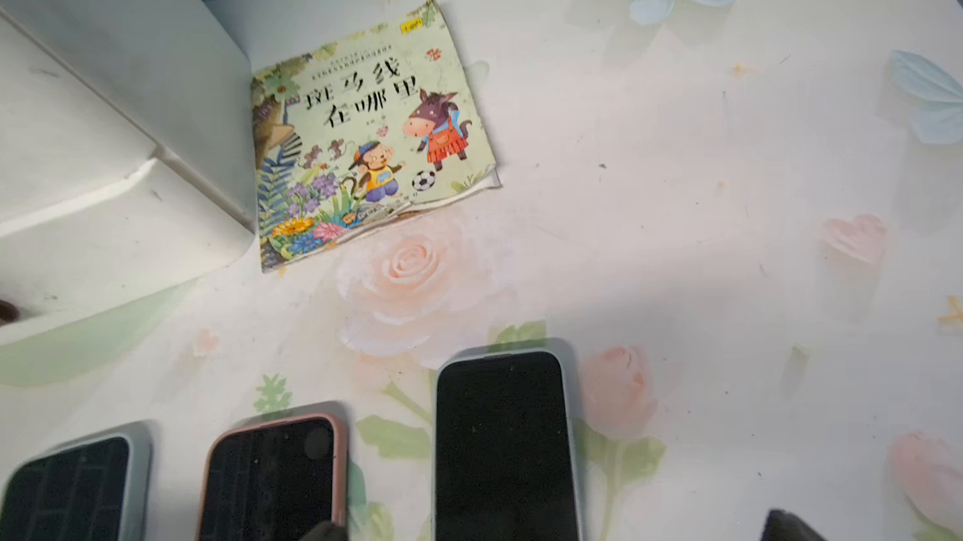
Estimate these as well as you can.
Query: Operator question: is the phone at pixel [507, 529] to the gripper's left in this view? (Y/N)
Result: Y
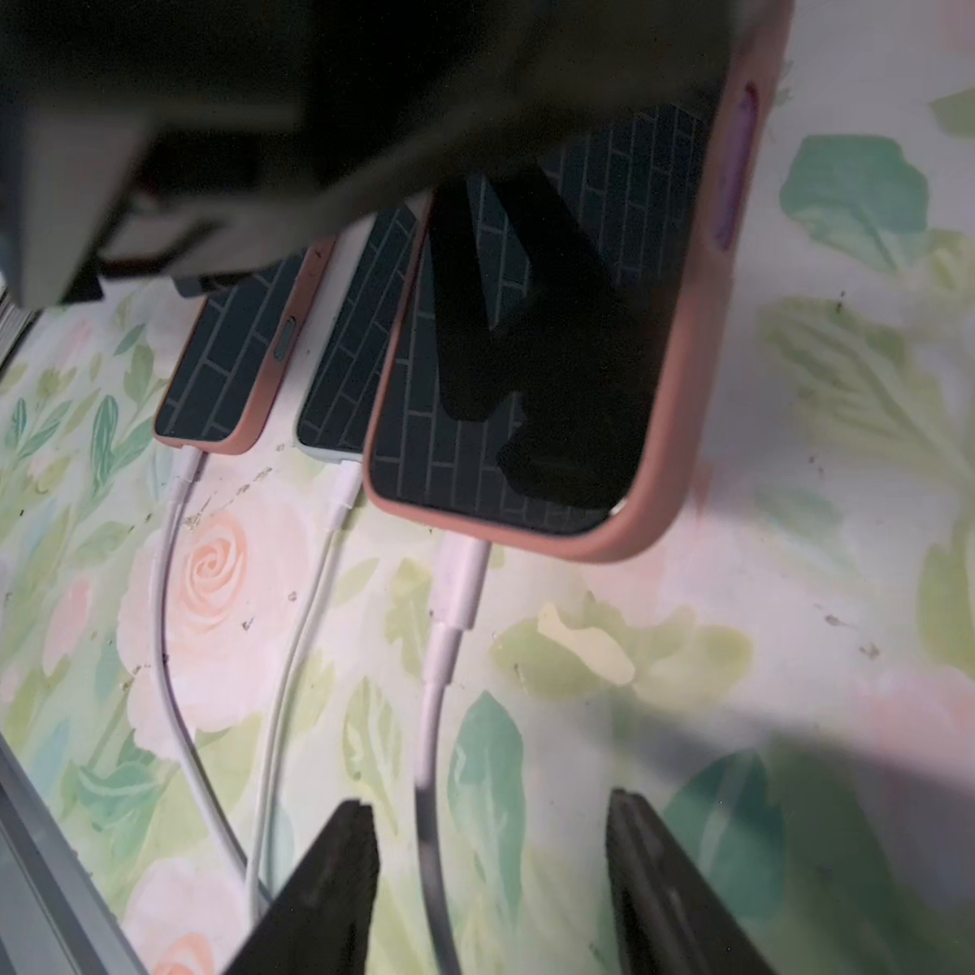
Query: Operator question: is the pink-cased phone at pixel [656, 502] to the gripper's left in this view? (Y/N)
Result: N
